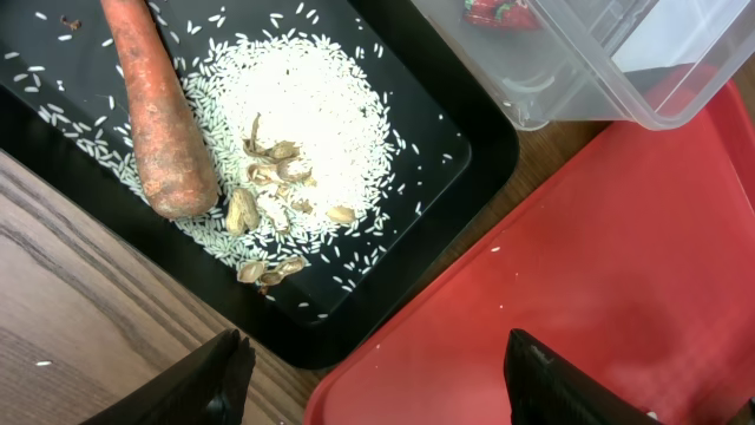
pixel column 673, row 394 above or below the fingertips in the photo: below
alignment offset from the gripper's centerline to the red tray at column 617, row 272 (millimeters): 192 right, then 102 down
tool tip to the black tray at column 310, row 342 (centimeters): 15.4
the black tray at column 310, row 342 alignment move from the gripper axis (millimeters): 41 left, then 104 down
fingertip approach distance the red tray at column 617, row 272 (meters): 0.181
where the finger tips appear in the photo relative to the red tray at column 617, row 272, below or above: below
